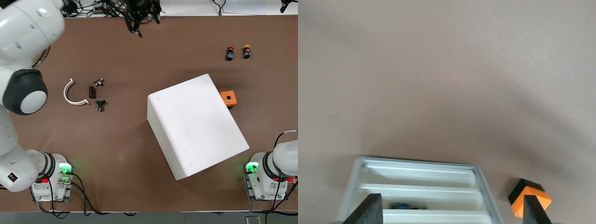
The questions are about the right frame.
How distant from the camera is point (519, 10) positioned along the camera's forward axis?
1.514ft

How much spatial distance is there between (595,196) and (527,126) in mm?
372

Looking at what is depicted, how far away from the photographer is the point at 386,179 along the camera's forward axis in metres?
0.57

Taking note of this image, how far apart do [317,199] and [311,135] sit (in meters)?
0.17

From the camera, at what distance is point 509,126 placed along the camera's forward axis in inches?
22.38

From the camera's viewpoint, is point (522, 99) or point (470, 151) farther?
point (470, 151)

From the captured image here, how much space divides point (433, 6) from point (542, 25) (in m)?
0.22

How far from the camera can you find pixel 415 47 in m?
0.47

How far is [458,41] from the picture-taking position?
476mm

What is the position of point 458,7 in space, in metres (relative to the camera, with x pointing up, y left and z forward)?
(0.193, -0.023, 0.450)

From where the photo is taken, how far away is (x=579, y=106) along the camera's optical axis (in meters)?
0.56

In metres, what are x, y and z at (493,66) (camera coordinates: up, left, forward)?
(0.095, -0.097, 0.504)

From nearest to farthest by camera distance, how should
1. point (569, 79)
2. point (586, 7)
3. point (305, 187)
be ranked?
1. point (586, 7)
2. point (569, 79)
3. point (305, 187)

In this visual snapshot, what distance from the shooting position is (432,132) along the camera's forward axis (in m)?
0.56

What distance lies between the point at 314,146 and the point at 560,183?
0.64 m

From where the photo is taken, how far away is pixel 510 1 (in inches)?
17.87

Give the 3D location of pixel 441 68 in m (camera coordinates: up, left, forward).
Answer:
(0.088, 0.009, 0.495)

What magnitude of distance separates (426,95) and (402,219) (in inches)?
9.56

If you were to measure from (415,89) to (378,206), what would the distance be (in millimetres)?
376

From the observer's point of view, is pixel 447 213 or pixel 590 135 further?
pixel 590 135

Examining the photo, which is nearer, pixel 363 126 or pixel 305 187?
pixel 363 126

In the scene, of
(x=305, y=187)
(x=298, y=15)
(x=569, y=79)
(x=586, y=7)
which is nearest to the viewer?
(x=298, y=15)

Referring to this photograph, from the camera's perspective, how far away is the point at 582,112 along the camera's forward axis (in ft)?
1.88
